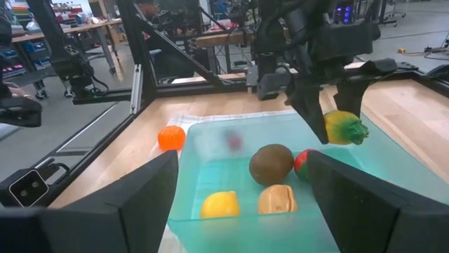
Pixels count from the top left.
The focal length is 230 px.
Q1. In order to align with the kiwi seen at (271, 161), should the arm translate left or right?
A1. right

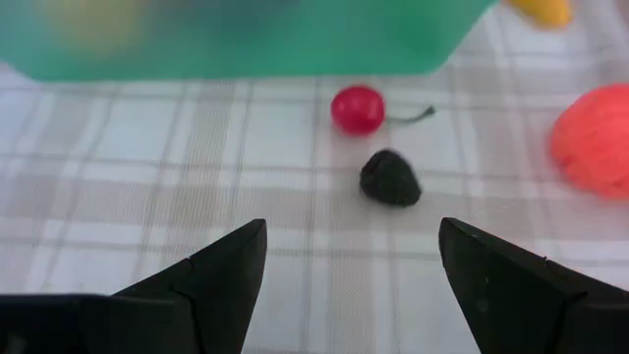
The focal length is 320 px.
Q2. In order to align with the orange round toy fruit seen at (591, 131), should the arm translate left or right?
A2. right

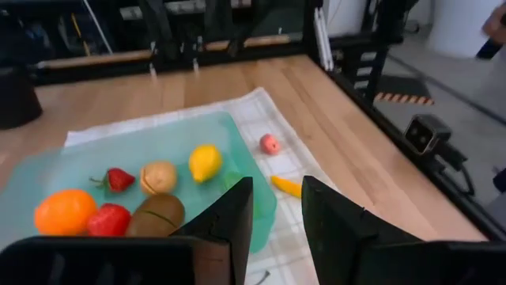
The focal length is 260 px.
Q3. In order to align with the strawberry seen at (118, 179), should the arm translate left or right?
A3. left

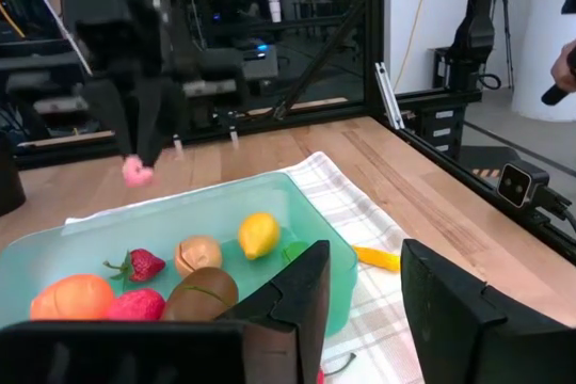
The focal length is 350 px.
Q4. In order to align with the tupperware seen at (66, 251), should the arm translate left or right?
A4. left

